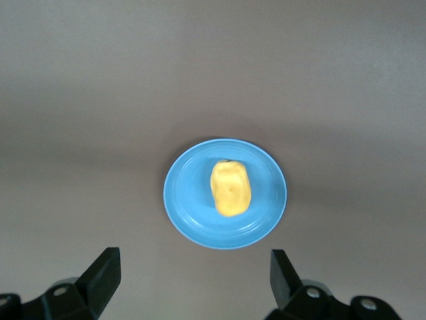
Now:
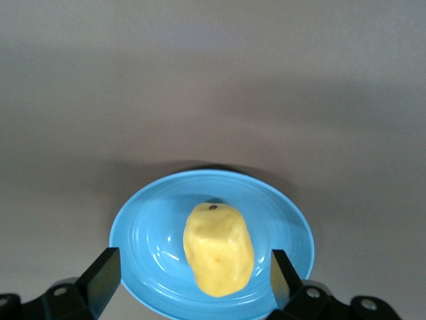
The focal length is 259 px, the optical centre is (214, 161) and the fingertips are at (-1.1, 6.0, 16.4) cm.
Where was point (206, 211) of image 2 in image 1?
[224, 162]
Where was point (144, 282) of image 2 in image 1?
[178, 213]
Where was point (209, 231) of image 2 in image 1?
[226, 172]
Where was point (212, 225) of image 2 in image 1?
[228, 169]
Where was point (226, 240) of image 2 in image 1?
[236, 177]
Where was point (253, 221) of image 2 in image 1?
[251, 175]
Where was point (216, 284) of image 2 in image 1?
[229, 205]
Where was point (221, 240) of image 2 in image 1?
[233, 177]
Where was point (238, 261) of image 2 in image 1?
[242, 190]
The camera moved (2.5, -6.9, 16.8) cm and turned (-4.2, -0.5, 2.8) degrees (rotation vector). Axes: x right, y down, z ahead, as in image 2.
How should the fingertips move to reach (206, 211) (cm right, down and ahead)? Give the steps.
In image 1: (224, 162)
Lens distortion: small
With the camera's turn undone = (224, 162) rotated by (4.2, 0.5, -2.8) degrees = (226, 142)
Parallax in y = 142 - 211 = -69 px
Pixels from centre = 142 - 161 = -19 px
Depth = (focal length * move down - pixels from centre * move ahead) / parallax = (259 * (-6.9) - (-19) * 16.8) / (-69) = (-1787.1 - (-319.2)) / (-69) = -1467.9 / (-69) = 21.3 cm
Right of the camera = (x - centre x) * depth / focal length = (206 - 214) * 21.3 / 259 = -0.7 cm
Down from the camera = (y - centre y) * depth / focal length = (211 - 161) * 21.3 / 259 = 4.1 cm
Offset = (right, down, depth) - fingertips = (-0.7, 4.1, 21.3) - (-1.1, 6.0, 16.4) = (0.4, -1.9, 4.9) cm
Between the fingers? no
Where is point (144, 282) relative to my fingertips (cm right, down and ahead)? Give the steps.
In image 1: (178, 213)
Lens distortion: small
With the camera's turn undone = (178, 213) rotated by (4.2, 0.5, -2.8) degrees = (183, 195)
Parallax in y = 195 - 282 = -87 px
Pixels from centre = 195 - 161 = 34 px
Depth = (focal length * move down - pixels from centre * move ahead) / parallax = (259 * (-6.9) - 34 * 16.8) / (-87) = (-1787.1 - 571.2) / (-87) = -2358.3 / (-87) = 27.1 cm
Right of the camera ~ -7.5 cm
Down from the camera ~ 12.8 cm
Offset = (right, down, depth) - fingertips = (-7.5, 12.8, 27.1) - (-1.1, 6.0, 16.4) = (-6.4, 6.8, 10.7) cm
Between the fingers? no
